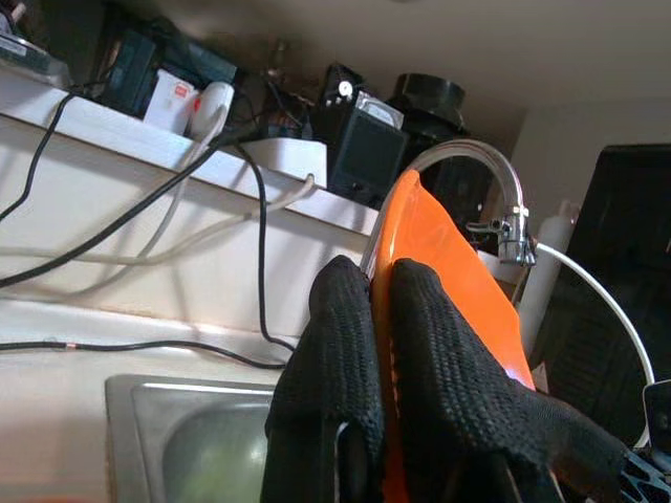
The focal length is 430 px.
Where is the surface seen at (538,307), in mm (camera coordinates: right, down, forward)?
(309, 83, 651)

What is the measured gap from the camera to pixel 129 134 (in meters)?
0.401

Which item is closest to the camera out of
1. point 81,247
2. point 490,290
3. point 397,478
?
point 397,478

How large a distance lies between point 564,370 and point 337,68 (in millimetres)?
604

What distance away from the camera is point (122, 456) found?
11.67 inches

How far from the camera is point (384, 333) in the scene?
8.1cm

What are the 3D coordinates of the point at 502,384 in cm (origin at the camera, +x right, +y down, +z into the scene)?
(2.4, 1.9, 6.1)

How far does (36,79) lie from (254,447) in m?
0.393

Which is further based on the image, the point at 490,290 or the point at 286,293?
the point at 286,293

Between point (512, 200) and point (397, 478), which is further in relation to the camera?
point (512, 200)

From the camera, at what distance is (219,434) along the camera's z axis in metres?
0.410

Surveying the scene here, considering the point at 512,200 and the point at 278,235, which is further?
the point at 278,235

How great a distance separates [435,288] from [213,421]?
385mm

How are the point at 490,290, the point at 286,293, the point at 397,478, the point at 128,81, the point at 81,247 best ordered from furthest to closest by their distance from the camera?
the point at 286,293 > the point at 128,81 > the point at 81,247 > the point at 490,290 > the point at 397,478

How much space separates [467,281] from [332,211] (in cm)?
35.5

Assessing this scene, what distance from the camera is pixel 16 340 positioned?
0.391 meters

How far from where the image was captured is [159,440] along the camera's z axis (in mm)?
333

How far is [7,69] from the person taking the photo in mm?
335

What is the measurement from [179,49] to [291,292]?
317 millimetres

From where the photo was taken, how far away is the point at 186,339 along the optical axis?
496mm

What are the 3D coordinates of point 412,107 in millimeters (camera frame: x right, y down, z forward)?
(127, -249, 719)

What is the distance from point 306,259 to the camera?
22.30 inches

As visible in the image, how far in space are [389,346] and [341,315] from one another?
0.013 meters
